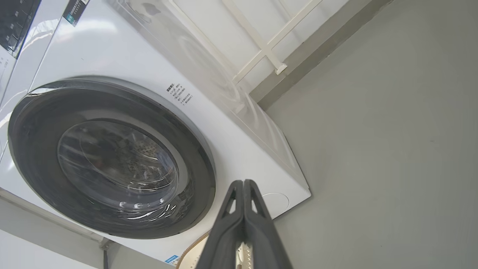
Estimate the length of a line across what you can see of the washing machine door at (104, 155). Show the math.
True span: about 43.2 cm
Edges: (13, 114), (210, 204)
Span in the image = sqrt((210 - 13)^2 + (204 - 114)^2) = 217 px
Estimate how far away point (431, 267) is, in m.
0.327
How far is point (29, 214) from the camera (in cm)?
154.8
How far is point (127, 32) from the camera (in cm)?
33.6
